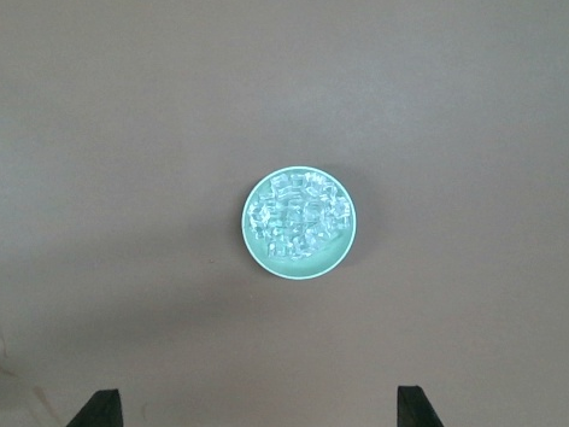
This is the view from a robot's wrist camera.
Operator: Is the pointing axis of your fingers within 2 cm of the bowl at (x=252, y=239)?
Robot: Nope.
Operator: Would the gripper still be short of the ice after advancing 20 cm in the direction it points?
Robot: Yep.
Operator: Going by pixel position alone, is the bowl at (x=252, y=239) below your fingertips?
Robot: Nope.
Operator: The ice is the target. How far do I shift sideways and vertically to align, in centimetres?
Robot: right 2.4, up 2.6
